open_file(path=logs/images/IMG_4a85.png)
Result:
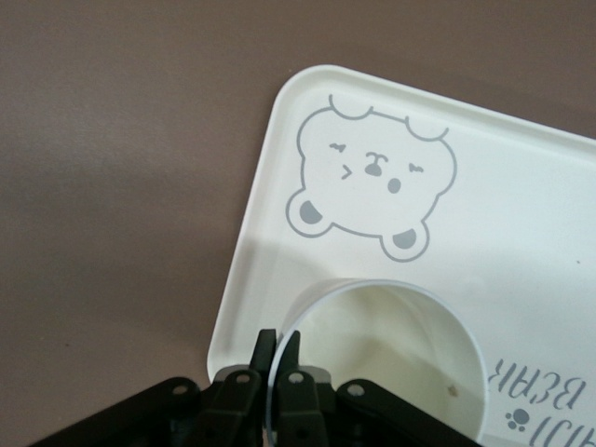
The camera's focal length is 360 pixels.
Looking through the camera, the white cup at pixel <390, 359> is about 0.197 m away.
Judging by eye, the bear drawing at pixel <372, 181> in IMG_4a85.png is 0.230 m from the camera.
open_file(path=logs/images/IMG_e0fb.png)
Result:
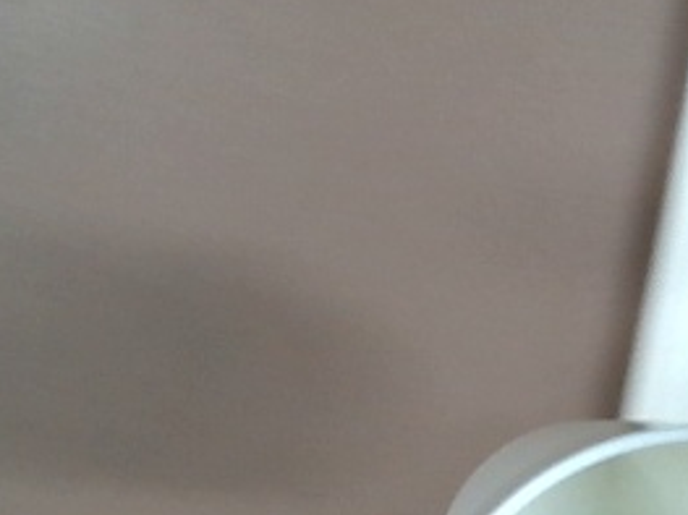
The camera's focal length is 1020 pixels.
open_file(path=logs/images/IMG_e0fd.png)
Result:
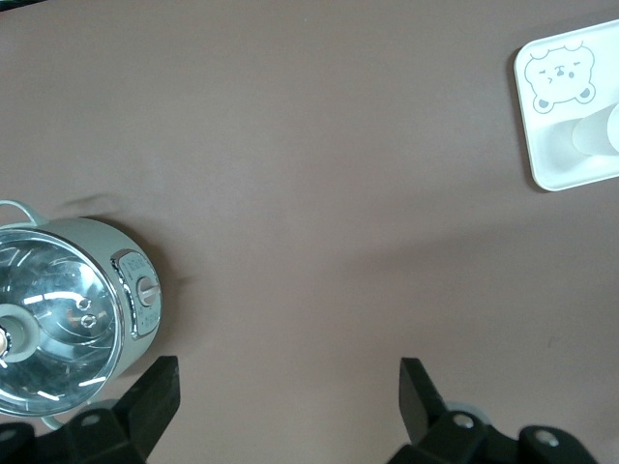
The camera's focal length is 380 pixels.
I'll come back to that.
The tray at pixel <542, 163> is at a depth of 0.564 m.
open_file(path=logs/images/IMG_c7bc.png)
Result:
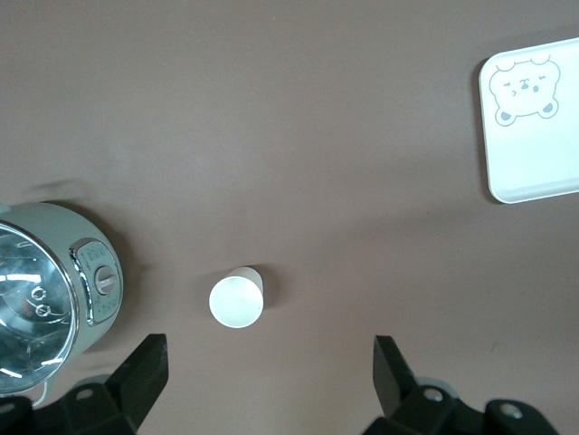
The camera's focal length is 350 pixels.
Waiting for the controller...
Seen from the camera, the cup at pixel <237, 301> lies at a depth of 0.468 m.
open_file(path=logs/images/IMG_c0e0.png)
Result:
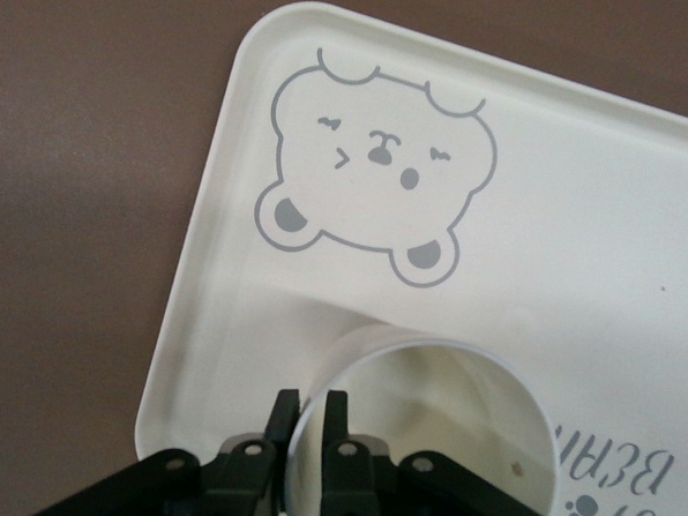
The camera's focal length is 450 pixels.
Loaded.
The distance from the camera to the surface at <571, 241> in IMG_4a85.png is 0.233 m.
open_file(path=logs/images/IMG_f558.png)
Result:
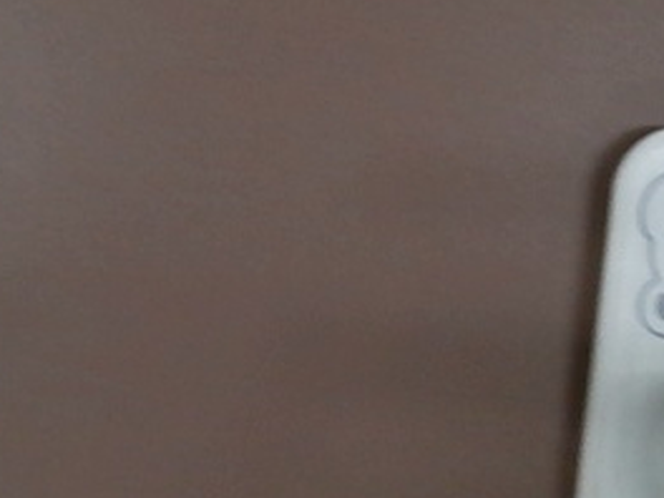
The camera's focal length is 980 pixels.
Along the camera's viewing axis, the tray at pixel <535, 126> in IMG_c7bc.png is 0.525 m out.
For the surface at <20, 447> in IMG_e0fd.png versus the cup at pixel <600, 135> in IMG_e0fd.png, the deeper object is the cup at pixel <600, 135> in IMG_e0fd.png.
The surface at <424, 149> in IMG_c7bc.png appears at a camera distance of 0.536 m.
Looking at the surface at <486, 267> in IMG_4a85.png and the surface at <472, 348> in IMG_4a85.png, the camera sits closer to the surface at <472, 348> in IMG_4a85.png.
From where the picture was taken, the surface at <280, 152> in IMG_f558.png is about 0.465 m away.
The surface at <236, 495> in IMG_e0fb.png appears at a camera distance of 0.328 m.
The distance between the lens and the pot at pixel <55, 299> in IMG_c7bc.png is 0.512 m.
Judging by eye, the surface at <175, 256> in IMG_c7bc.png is 0.571 m from the camera.
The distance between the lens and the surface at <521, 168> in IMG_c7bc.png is 0.534 m.
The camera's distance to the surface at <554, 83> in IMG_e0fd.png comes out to 0.552 m.
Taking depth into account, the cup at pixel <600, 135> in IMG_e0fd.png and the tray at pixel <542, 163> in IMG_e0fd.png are 0.079 m apart.
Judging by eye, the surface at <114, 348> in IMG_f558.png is 0.469 m from the camera.
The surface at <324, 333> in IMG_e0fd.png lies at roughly 0.598 m from the camera.
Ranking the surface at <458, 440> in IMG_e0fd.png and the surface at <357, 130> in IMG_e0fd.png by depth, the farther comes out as the surface at <357, 130> in IMG_e0fd.png.
